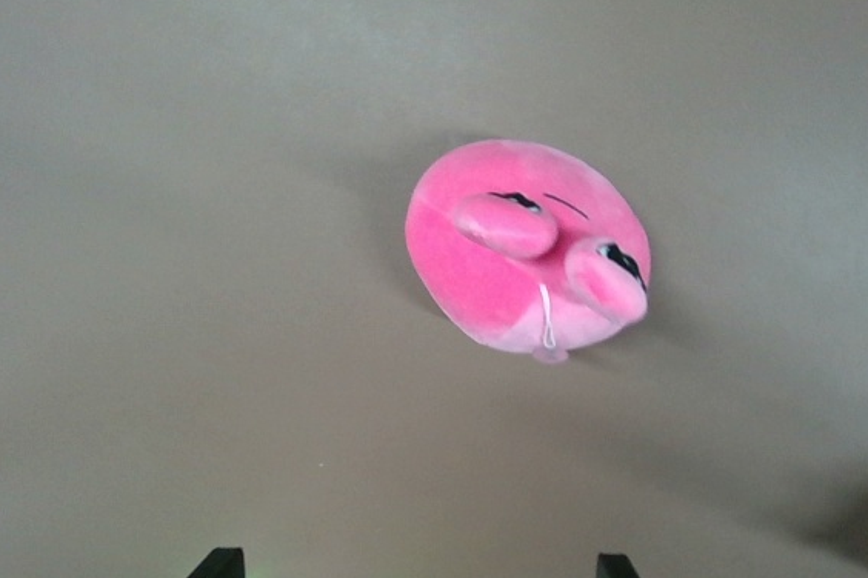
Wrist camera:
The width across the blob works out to 152 millimeters.
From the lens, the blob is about 333 millimeters away.
